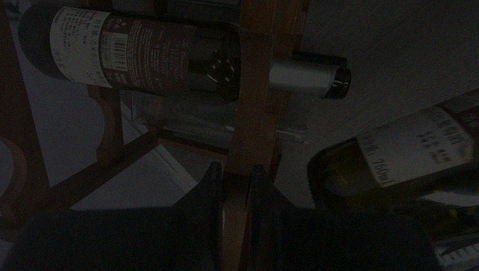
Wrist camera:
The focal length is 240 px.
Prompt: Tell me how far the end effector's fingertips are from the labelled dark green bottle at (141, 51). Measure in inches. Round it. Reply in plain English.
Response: The separation between the fingertips and the labelled dark green bottle at (141, 51) measures 5 inches.

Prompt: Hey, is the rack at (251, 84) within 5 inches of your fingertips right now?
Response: Yes.

